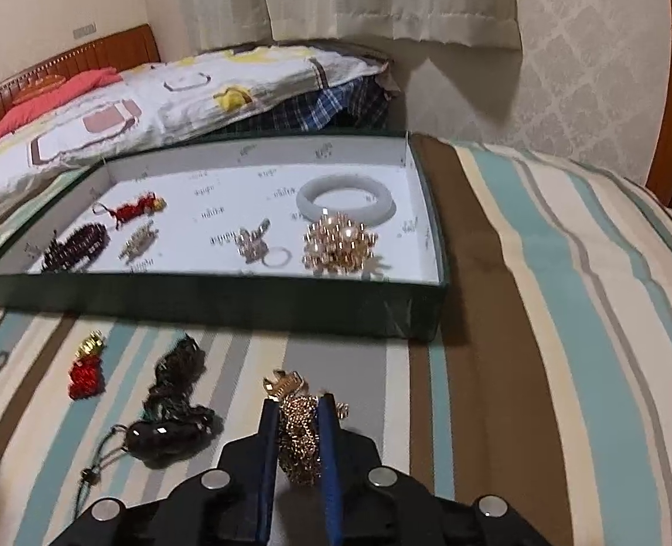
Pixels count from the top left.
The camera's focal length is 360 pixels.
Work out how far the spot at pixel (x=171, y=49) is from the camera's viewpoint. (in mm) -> About 1964 millimetres.
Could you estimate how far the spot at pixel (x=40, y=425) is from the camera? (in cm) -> About 12.1 centimetres.
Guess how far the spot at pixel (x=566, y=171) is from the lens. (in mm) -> About 329 millimetres.
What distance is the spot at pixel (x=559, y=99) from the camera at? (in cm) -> About 59.7 centimetres.
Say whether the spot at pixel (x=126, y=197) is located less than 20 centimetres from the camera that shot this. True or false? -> False.
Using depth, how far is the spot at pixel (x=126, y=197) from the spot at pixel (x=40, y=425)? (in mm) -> About 252 millimetres.
